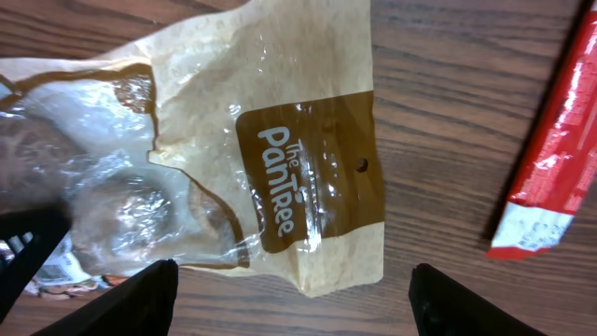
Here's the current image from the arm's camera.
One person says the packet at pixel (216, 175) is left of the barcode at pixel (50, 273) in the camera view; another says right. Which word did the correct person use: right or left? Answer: right
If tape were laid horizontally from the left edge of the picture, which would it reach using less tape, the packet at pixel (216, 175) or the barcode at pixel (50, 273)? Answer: the barcode
